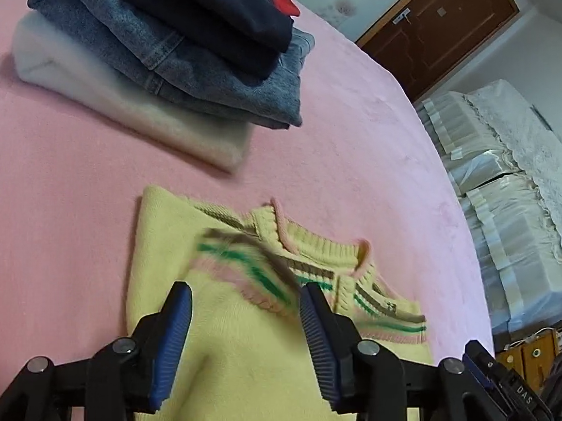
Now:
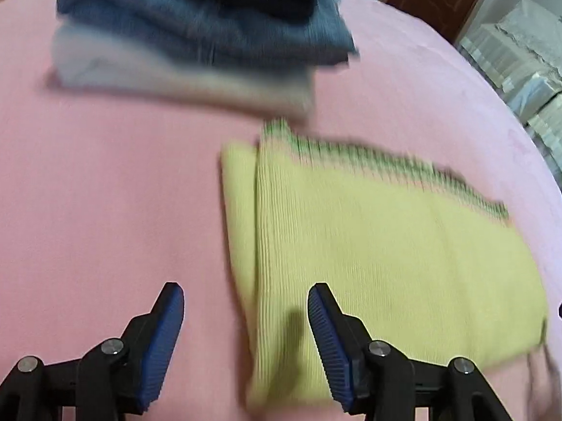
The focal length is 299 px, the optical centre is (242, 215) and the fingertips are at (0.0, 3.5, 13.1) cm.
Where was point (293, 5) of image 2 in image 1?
[253, 60]
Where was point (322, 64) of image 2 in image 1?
[262, 124]
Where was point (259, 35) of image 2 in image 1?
[209, 81]
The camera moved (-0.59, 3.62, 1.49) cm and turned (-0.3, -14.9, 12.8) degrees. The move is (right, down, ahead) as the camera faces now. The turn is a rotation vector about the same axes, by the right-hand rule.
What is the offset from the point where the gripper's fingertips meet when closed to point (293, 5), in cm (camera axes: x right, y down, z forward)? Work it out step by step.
Same point in image 1: (253, 60)
Lens distortion: too large to triangulate
Depth by eye ~ 18.7 cm
Right of the camera ~ 4.0 cm
Down from the camera ~ -16.3 cm
Offset = (right, down, depth) - fingertips = (4.0, -16.3, 18.7) - (0.0, 3.5, 13.1) = (4.0, -19.8, 5.6) cm
Between the fingers? no
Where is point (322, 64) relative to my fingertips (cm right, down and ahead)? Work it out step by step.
Same point in image 1: (262, 124)
Lens distortion: too large to triangulate
Depth by eye ~ 22.2 cm
Right of the camera ~ 6.7 cm
Down from the camera ~ -12.8 cm
Offset = (right, down, depth) - fingertips = (6.7, -12.8, 22.2) - (0.0, 3.5, 13.1) = (6.7, -16.3, 9.1) cm
Between the fingers? no
